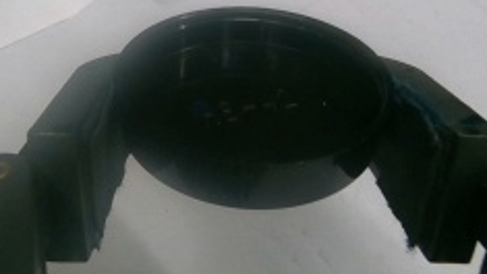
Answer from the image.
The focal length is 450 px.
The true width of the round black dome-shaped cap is 5.1 centimeters.
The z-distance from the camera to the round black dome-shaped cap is 10.6 centimeters.
